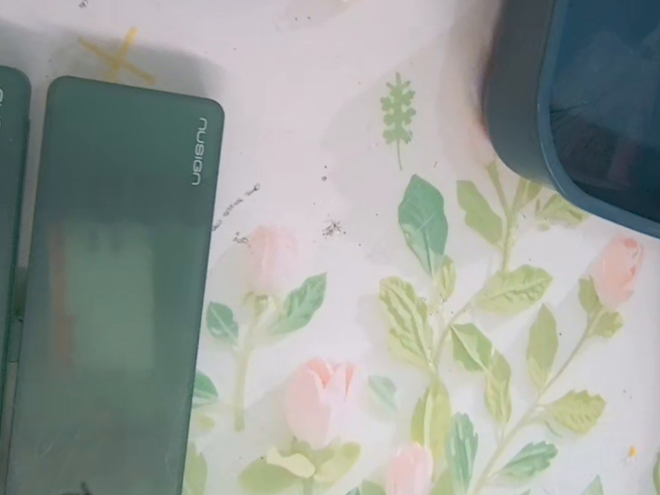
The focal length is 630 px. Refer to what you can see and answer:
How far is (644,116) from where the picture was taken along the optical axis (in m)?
0.390

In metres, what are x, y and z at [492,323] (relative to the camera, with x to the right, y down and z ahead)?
(0.099, 0.041, 0.373)

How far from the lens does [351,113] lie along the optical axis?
1.041ft

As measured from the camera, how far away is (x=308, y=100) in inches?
12.12

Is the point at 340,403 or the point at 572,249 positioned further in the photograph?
the point at 572,249

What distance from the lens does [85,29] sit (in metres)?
0.268

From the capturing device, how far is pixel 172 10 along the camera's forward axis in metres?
0.278

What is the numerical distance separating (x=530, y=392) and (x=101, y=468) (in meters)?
0.246

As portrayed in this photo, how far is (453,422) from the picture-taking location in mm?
374

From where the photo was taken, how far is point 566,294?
0.392 metres

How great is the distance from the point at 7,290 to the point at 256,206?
0.347ft

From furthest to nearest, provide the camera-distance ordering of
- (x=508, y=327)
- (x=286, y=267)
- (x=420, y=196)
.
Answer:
(x=508, y=327) → (x=420, y=196) → (x=286, y=267)

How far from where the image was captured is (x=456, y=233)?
1.158 feet

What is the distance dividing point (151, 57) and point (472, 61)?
16.9 cm

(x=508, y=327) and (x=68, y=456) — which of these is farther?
(x=508, y=327)

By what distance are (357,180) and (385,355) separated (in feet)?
0.303

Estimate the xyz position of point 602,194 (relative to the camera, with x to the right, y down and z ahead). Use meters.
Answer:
(0.174, -0.032, 0.379)

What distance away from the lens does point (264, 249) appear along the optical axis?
0.313 meters

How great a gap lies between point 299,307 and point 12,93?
154 mm

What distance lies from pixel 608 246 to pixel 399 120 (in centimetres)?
17.6

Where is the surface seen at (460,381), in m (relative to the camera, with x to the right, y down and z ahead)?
(0.078, 0.073, 0.371)

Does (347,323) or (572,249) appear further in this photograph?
(572,249)

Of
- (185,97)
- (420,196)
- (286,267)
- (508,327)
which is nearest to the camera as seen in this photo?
(185,97)
